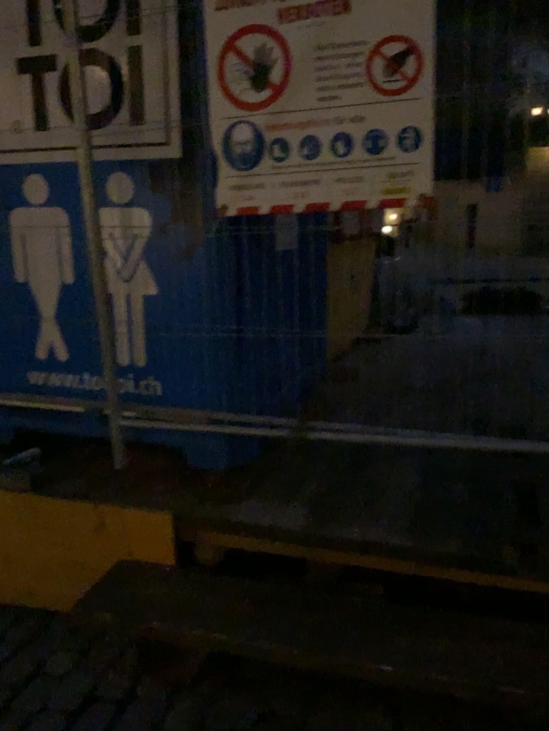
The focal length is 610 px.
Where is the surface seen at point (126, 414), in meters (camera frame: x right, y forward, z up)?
(-0.50, 2.06, -0.19)

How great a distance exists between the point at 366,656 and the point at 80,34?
195 cm

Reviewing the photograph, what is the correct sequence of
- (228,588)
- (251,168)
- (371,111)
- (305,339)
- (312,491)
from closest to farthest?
(371,111) → (251,168) → (228,588) → (312,491) → (305,339)

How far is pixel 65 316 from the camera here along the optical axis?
2.11 m

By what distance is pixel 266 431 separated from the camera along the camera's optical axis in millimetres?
1923

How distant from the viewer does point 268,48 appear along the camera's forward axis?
63.1 inches

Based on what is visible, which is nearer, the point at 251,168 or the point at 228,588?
the point at 251,168

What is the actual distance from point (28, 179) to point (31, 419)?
85cm

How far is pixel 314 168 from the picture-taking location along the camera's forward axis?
1.64 meters

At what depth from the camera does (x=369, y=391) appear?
312 cm

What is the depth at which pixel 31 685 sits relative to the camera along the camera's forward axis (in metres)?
1.86

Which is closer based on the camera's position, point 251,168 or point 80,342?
point 251,168

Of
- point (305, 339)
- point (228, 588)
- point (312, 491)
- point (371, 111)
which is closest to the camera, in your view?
point (371, 111)

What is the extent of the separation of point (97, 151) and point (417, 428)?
178 centimetres

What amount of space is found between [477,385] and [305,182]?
6.44ft

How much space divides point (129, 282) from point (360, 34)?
1.01m

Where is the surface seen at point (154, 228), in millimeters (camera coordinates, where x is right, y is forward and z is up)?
(-375, 1928, 407)

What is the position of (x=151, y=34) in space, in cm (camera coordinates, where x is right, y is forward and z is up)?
(-36, 180, 95)

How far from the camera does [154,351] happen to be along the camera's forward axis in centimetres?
203

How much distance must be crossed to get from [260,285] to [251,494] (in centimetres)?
72

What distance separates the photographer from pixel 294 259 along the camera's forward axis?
8.75 ft

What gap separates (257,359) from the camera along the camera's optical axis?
2186 millimetres
